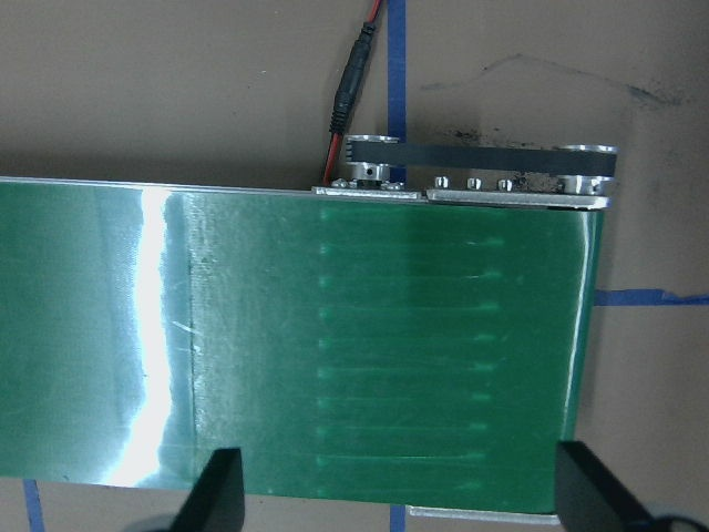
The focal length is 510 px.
Find the depth of the spot at pixel (612, 122).
1. 55.1 centimeters
2. 28.4 centimeters
-> 2. 28.4 centimeters
How much larger is the depth of the spot at pixel (356, 114) than that of the spot at pixel (451, 214)?
1. 3.7 centimeters
2. 5.9 centimeters
-> 2. 5.9 centimeters
does the spot at pixel (543, 308) sit further than 48 centimeters away from the lens
1. Yes
2. No
-> 2. No
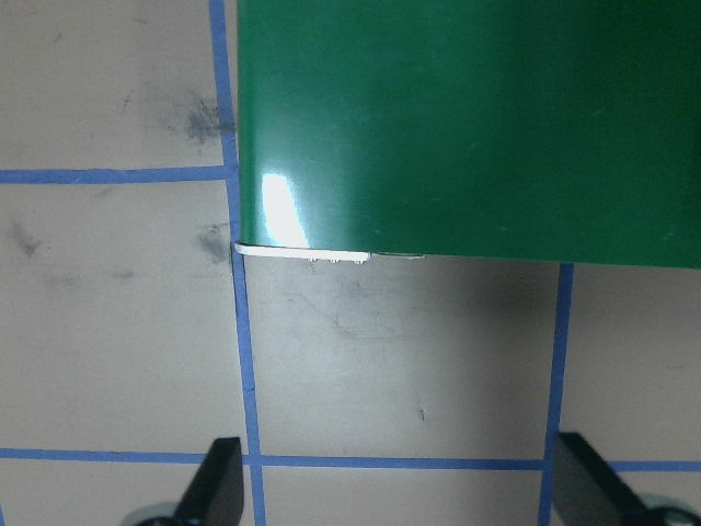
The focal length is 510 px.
Find the depth of the spot at pixel (296, 490).
1. 12.2 centimeters
2. 22.9 centimeters
3. 42.9 centimeters
-> 3. 42.9 centimeters
How much larger is the depth of the spot at pixel (229, 264) than that of the spot at pixel (572, 192)?
1. 5.0 centimeters
2. 1.3 centimeters
3. 9.9 centimeters
4. 2.6 centimeters
-> 3. 9.9 centimeters
does the spot at pixel (630, 61) sit further than 19 centimeters away from the lens
1. No
2. Yes
-> 2. Yes
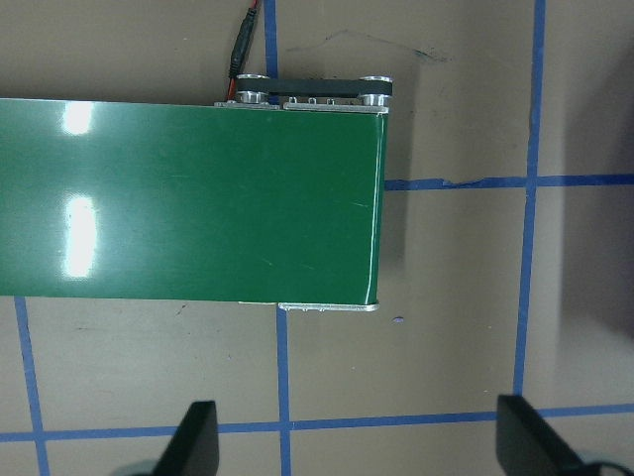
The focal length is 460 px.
Find the depth of the spot at pixel (583, 134).
1. 65.8 centimeters
2. 42.9 centimeters
-> 2. 42.9 centimeters
How much larger is the depth of the spot at pixel (431, 299) than that of the spot at pixel (31, 296)?
1. 6.2 centimeters
2. 14.1 centimeters
3. 4.1 centimeters
4. 9.3 centimeters
-> 4. 9.3 centimeters
does the spot at pixel (151, 129) sit further than 73 centimeters away from the lens
1. Yes
2. No
-> 2. No
